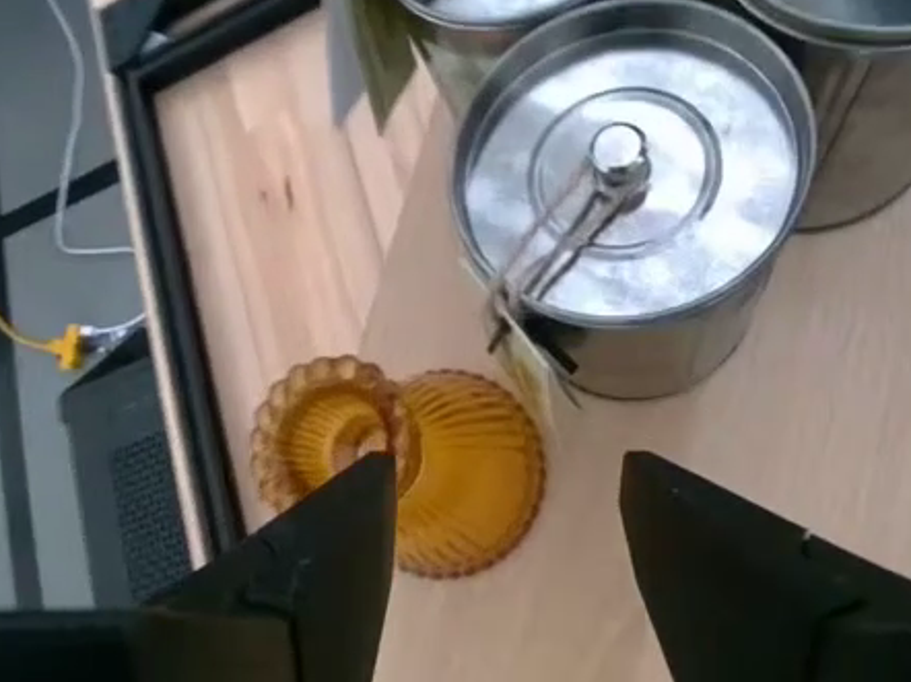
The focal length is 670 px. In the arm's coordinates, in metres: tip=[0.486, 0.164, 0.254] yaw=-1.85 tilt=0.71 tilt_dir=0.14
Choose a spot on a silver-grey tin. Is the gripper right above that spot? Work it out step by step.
Silver-grey tin: pixel (656, 64)
Going straight down, the gripper lands at: (603, 526)
Offset right in the image ≈ 0.029 m
Offset up in the image ≈ 0.094 m
Image right, in the arm's axes = (cos(yaw), sin(yaw)) = (cos(-1.85), sin(-1.85)) = (-0.276, -0.961)
Image up, in the arm's axes = (-sin(yaw), cos(yaw)) = (0.961, -0.276)
Move = offset right * image right + offset up * image up = 0.029 * (-0.276, -0.961) + 0.094 * (0.961, -0.276) = (0.082, -0.054) m
Target = tip + move = (0.486, 0.164) + (0.082, -0.054) = (0.568, 0.110) m
Length of the move = sqrt(0.082^2 + (-0.054)^2) = 0.098 m
Lined up (within 0.02 m)? 0.098 >= 0.02, so no
